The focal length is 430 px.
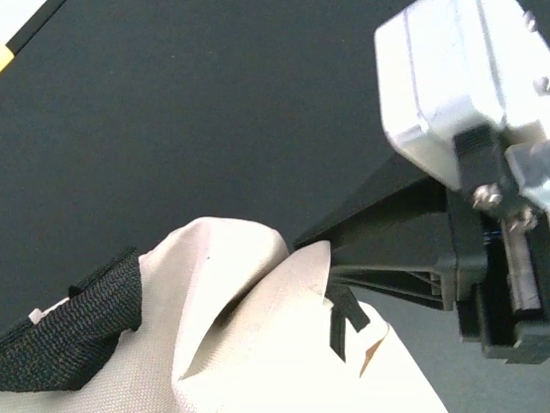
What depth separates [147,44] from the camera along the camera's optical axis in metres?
0.503

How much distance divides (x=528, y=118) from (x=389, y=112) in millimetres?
29

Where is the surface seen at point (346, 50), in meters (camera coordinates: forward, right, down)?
(0.518, 0.080, -0.180)

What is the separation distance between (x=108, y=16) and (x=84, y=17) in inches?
1.17

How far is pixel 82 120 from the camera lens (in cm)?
46.0

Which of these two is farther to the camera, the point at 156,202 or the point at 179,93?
the point at 179,93

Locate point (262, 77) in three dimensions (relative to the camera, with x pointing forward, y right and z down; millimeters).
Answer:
(496, -16, -145)

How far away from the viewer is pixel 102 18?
513 millimetres

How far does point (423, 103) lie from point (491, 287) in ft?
0.252

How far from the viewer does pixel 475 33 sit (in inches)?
4.23

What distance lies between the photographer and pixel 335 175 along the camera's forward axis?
45.9cm

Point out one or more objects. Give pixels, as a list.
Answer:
- strap [60,329]

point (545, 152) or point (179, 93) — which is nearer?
point (545, 152)

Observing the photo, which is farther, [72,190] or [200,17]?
[200,17]

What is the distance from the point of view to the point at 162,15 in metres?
0.520

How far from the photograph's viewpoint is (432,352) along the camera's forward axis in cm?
40.1

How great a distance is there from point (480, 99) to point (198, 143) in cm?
38.5

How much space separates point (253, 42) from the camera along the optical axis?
51.4cm
